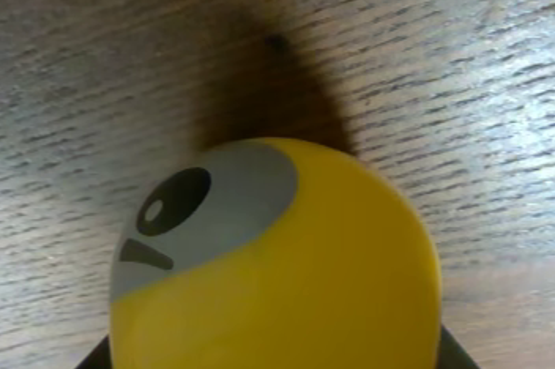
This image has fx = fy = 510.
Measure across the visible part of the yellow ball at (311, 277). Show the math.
Actual size ≈ 4.5 cm
Edge pixels: (112, 277), (439, 277)
Size in the image = 439 - 112 = 327 px
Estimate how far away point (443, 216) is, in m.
0.107
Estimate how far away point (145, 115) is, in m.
0.093
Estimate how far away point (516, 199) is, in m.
0.104
